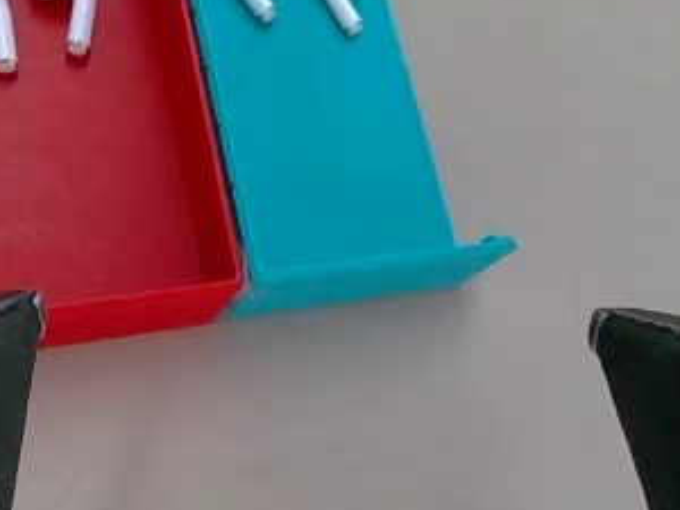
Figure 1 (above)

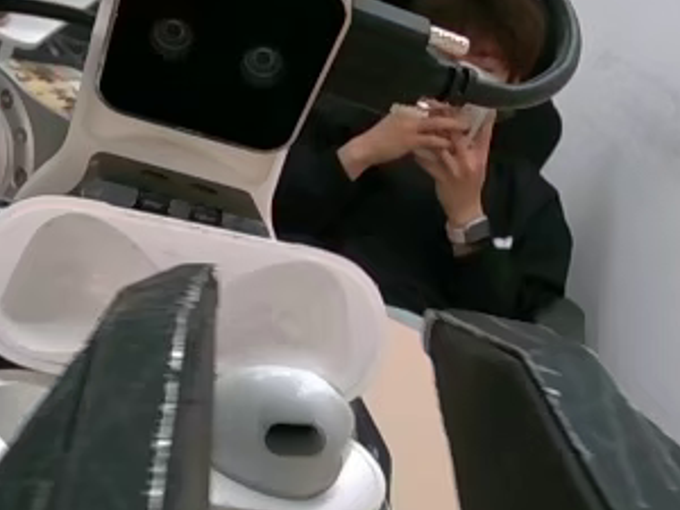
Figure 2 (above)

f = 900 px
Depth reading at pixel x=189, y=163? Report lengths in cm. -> 17.3
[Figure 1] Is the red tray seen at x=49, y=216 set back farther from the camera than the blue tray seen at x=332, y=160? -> Nope
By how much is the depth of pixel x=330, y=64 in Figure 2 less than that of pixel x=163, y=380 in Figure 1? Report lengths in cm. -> 5.8
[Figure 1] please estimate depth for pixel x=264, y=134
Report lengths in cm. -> 25.5
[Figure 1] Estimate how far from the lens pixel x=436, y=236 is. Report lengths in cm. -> 26.1
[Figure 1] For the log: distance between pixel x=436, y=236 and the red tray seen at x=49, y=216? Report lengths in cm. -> 10.8
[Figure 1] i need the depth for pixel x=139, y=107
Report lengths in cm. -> 24.1
